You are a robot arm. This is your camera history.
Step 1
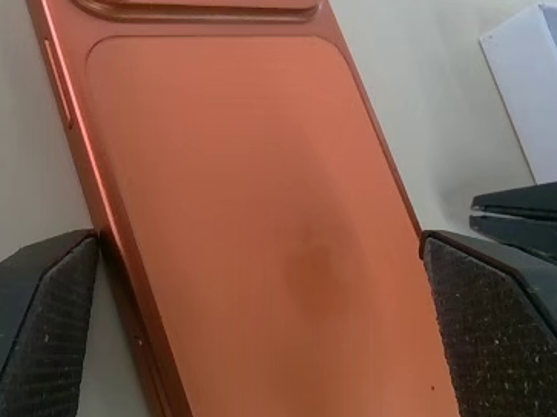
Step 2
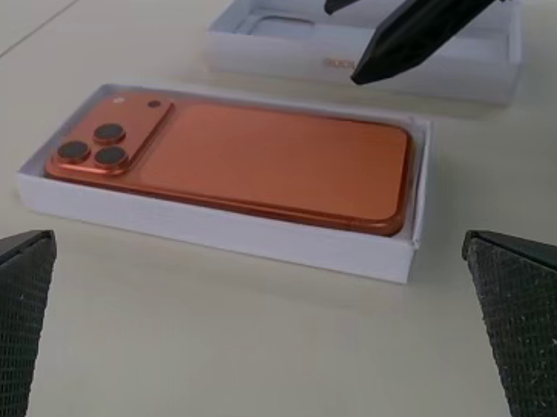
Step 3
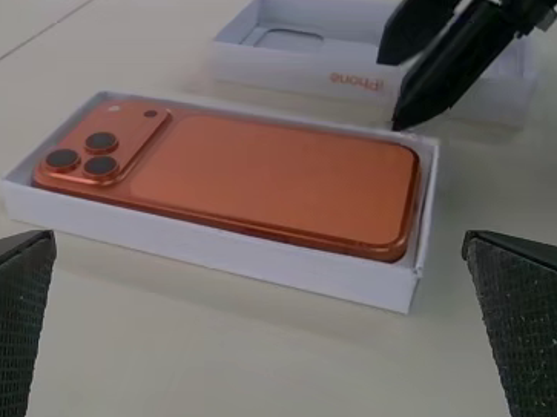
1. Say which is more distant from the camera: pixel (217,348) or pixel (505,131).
The more distant is pixel (505,131).
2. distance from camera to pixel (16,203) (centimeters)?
Around 24.4 centimetres.
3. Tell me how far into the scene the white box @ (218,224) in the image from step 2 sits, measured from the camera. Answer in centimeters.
About 23.9 centimetres from the camera.
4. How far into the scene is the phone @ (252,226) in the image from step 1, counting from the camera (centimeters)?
It's 11.2 centimetres away.
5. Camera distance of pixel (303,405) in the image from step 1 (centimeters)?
Close to 10.5 centimetres.
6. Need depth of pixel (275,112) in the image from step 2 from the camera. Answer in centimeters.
Maybe 29.4 centimetres.
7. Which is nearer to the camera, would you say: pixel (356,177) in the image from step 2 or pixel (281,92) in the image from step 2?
The closer one is pixel (356,177) in the image from step 2.
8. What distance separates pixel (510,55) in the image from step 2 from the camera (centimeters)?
37.5 centimetres, roughly.
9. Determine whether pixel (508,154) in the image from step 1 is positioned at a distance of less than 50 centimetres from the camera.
yes
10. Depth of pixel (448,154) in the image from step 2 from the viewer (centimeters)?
Roughly 30.3 centimetres from the viewpoint.
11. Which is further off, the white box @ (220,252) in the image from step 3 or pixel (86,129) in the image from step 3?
That's pixel (86,129) in the image from step 3.
